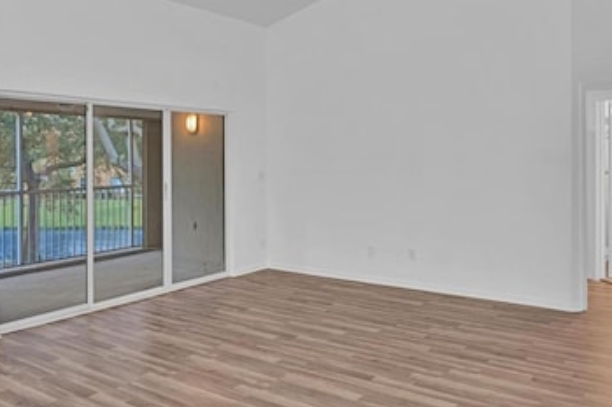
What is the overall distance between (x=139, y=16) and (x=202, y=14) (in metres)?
0.91

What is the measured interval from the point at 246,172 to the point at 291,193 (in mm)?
603

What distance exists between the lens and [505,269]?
5.69m

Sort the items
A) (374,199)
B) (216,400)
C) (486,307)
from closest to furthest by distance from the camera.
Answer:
1. (216,400)
2. (486,307)
3. (374,199)

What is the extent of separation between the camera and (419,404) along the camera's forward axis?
11.0 ft

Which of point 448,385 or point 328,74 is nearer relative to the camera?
point 448,385

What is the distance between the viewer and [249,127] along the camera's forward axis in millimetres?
7130

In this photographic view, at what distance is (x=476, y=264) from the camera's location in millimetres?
5868

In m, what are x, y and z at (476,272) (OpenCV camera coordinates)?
(1.66, 0.67, 5.88)

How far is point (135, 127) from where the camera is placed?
19.4ft

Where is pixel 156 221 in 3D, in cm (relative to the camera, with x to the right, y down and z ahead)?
(-153, 18, 618)

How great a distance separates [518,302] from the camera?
5604mm

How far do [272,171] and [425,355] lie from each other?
146 inches

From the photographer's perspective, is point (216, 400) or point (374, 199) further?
point (374, 199)

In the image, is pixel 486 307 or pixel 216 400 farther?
pixel 486 307

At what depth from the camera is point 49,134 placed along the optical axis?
5183mm

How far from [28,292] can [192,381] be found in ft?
7.67

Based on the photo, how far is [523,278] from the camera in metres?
5.60

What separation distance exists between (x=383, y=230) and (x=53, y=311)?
10.9 ft

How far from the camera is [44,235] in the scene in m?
5.37

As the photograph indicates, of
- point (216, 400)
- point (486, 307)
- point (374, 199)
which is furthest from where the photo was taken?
point (374, 199)

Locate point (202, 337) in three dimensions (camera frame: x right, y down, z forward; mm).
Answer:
(-793, 1023, 4664)

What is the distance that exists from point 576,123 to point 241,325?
3.38m
